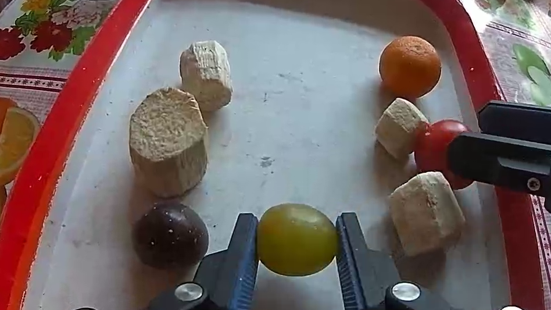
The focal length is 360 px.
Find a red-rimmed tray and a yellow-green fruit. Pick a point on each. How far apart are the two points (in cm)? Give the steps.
Red-rimmed tray: at (304, 12), depth: about 22.2 cm
Yellow-green fruit: at (296, 239), depth: about 10.7 cm
Difference in the image plane: about 11.0 cm
Depth difference = 22.2 - 10.7 = 11.5 cm
Total distance = sqrt(difference in the image plane^2 + depth difference^2) = sqrt(11.0^2 + 11.5^2) = 15.9 cm
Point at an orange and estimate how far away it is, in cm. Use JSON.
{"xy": [410, 66], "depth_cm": 17.6}
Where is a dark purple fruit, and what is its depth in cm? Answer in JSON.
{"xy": [170, 235], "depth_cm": 11.0}
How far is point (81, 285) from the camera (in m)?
0.111
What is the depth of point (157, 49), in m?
0.183
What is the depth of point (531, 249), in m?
0.125
